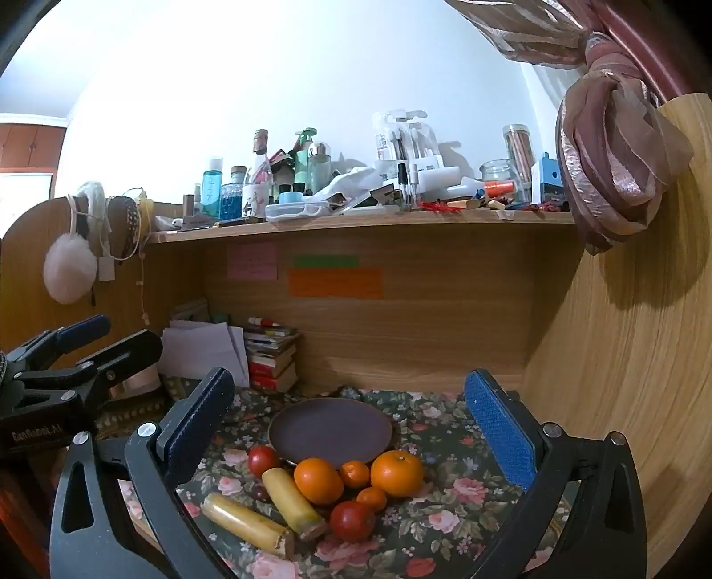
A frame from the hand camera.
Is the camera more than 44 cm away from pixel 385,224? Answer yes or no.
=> No
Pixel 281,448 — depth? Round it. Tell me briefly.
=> 36 cm or so.
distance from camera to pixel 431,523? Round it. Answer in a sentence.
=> The depth is 21 cm.
